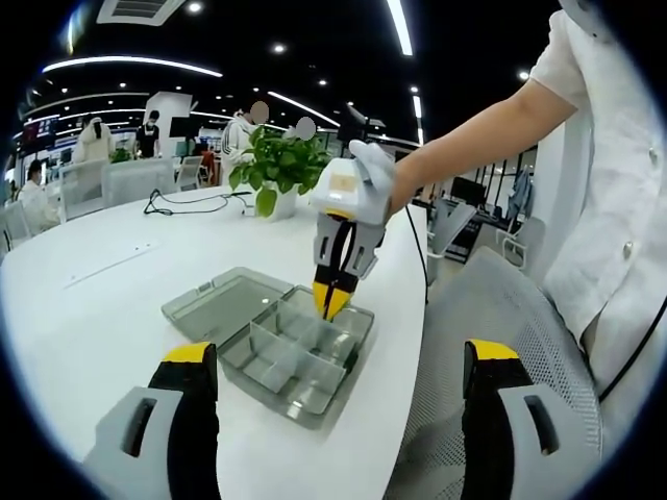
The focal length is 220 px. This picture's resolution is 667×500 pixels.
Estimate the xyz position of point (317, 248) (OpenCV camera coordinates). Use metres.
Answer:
(-0.025, 0.000, 0.261)

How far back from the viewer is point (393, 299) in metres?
0.392

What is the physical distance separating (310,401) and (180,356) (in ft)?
0.526

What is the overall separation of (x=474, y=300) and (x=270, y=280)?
31.1 cm

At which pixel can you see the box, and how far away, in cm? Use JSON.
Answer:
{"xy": [305, 401], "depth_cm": 18.0}

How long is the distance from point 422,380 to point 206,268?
40.7 centimetres

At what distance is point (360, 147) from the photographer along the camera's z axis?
0.180m

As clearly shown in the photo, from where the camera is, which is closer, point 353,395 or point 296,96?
point 353,395

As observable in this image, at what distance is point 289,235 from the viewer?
1.949 feet

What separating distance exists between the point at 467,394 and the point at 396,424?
0.153 m

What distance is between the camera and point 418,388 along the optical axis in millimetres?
221

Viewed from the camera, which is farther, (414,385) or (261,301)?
(261,301)

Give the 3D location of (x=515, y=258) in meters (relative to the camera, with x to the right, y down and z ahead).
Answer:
(1.908, 0.111, 1.791)

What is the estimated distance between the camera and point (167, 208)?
25.19 inches

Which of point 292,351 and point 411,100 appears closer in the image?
point 292,351

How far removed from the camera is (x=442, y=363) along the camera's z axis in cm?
24.0

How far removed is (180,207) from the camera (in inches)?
26.61

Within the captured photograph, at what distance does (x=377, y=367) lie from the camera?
0.789ft
